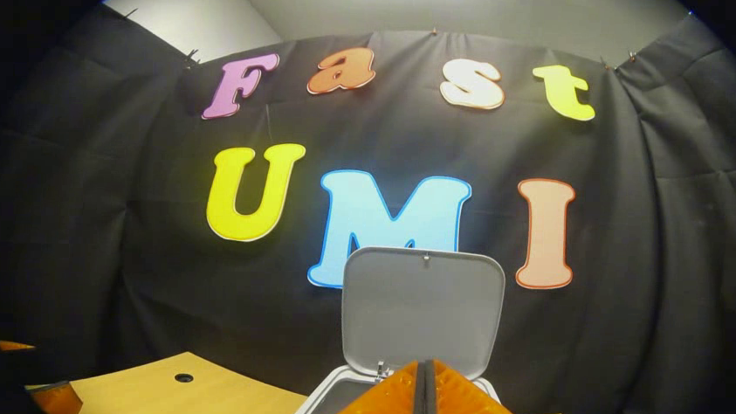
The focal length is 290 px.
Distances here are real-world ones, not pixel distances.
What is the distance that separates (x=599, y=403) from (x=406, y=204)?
34.38 inches

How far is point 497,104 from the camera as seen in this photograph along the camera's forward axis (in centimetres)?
67.4

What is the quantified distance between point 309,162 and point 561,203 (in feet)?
2.130

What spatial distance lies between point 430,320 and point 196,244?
698 millimetres

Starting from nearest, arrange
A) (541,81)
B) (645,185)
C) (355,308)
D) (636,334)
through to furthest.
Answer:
(355,308) → (636,334) → (645,185) → (541,81)

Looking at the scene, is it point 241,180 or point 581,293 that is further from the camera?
point 241,180

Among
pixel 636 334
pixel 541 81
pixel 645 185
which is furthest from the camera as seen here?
pixel 541 81

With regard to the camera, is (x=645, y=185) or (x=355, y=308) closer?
(x=355, y=308)

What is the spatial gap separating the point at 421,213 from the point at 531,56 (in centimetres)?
78.3

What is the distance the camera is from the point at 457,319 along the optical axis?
11.18 inches

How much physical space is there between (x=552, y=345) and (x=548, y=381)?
0.400 feet

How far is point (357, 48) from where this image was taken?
811mm

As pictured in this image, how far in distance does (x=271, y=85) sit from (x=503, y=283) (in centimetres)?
90.6

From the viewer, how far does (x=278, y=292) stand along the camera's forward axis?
2.030 feet

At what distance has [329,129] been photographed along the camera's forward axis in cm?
71.8

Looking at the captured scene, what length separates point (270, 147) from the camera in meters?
0.728

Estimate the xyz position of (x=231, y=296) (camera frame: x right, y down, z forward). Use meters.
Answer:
(-0.373, 0.246, 0.635)

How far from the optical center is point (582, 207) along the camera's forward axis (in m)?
0.556

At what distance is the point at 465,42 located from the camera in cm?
77.1

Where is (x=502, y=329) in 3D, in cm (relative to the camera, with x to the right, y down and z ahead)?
(29.9, 31.5, 51.6)

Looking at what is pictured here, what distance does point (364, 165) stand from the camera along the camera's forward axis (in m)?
0.669

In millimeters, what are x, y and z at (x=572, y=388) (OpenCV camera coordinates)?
(521, 539, 426)

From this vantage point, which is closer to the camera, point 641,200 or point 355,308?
point 355,308
